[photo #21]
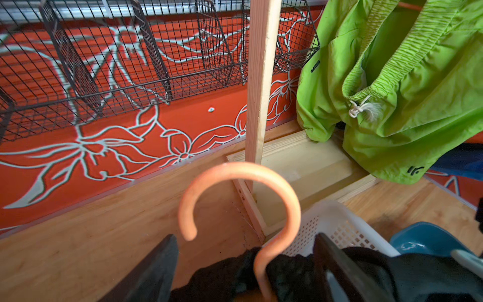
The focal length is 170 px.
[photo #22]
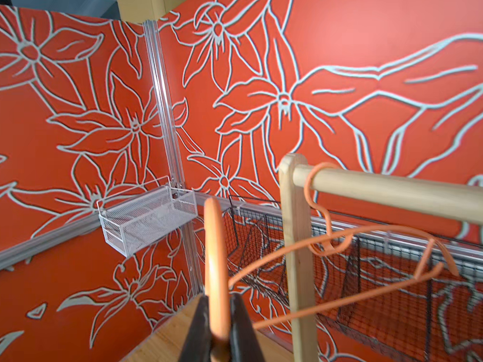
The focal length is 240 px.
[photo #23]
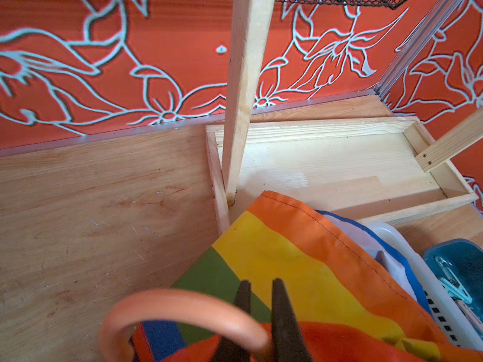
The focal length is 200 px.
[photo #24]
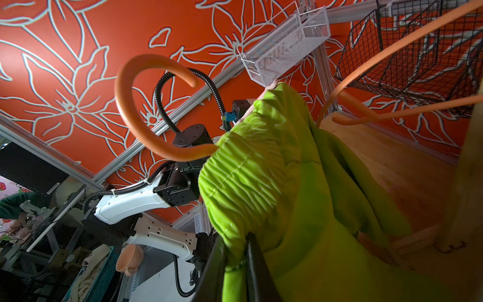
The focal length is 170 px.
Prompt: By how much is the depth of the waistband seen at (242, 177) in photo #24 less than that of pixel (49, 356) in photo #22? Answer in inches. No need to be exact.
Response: 21

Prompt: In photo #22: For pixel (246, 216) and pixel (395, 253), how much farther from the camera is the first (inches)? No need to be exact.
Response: 9

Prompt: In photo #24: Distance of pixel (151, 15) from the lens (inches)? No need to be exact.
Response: 20

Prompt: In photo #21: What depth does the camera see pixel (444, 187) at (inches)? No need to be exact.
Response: 20

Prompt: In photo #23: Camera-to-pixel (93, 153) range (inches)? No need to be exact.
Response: 15

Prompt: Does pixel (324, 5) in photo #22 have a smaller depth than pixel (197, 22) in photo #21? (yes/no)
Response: no

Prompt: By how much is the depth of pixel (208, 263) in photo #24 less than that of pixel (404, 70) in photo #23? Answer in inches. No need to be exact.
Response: 20

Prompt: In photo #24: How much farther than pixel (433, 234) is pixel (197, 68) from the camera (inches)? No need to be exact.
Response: 10

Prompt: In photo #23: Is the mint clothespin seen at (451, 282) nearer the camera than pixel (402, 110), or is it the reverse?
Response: mint clothespin seen at (451, 282)

